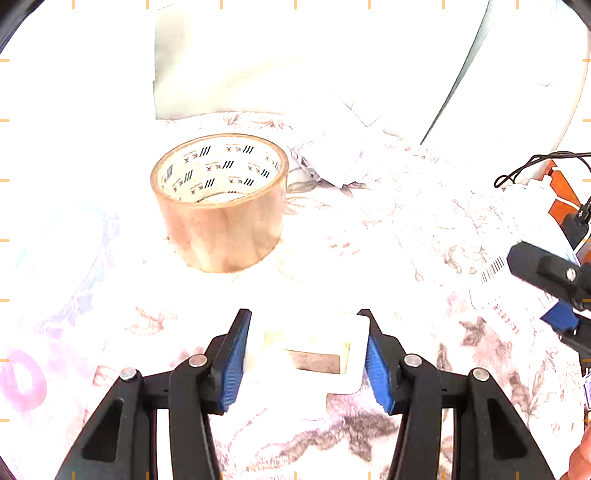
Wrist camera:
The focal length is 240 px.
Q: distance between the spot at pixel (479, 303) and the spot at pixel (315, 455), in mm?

160

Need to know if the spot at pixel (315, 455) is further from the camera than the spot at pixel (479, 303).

Nope

